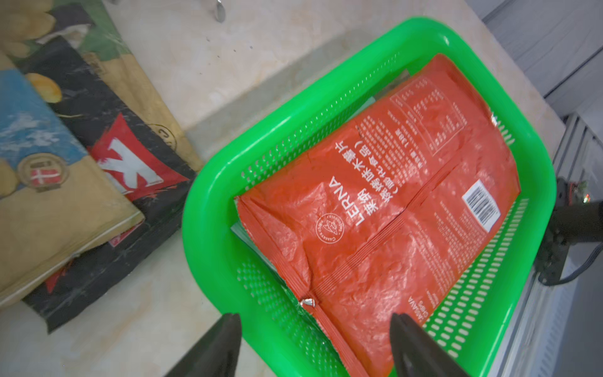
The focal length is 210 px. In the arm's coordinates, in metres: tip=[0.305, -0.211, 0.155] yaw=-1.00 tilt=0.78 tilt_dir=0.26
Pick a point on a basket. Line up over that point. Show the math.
Basket: at (468, 324)
Spot straight below the gripper: (277, 291)
Gap right in the image ≈ 0.178 m
Gap up in the image ≈ -0.031 m
Image right, in the arm's axes = (cos(yaw), sin(yaw)) = (cos(-1.00), sin(-1.00)) = (0.540, -0.841)
Image up, in the arm's axes = (-sin(yaw), cos(yaw)) = (0.841, 0.540)
Move = gap right × image right + gap up × image up = 0.178 × (0.540, -0.841) + (-0.031) × (0.841, 0.540) = (0.070, -0.166) m
Target = tip + move = (0.305, -0.211) + (0.070, -0.166) = (0.375, -0.377) m
Length of the move = √(0.070² + (-0.166)²) = 0.180 m
Lined up already (within 0.02 m)? 0.180 ≥ 0.02, so no
